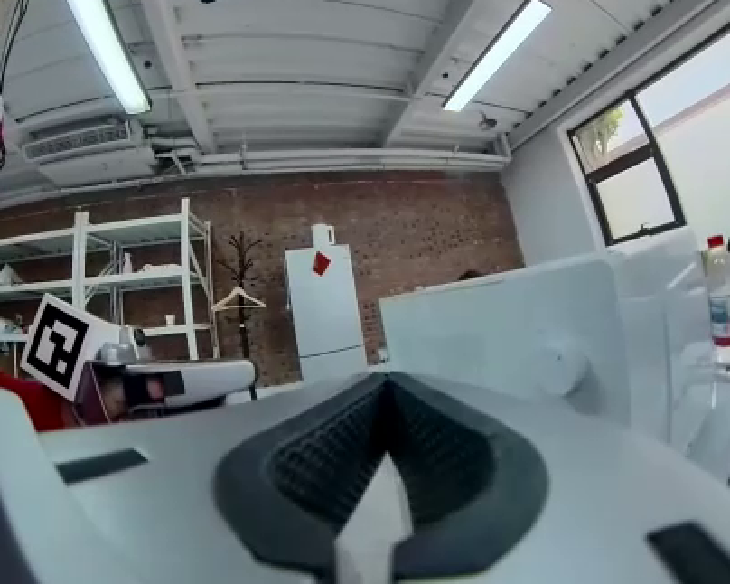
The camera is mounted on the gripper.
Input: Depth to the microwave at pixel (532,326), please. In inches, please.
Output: 7.8
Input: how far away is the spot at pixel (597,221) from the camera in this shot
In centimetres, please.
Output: 234.6
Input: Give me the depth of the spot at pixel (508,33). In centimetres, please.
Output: 108.2
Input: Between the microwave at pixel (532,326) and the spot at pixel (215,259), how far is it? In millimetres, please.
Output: 2758
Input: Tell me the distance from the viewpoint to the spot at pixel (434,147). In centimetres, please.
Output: 313.3
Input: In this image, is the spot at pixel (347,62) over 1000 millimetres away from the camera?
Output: yes
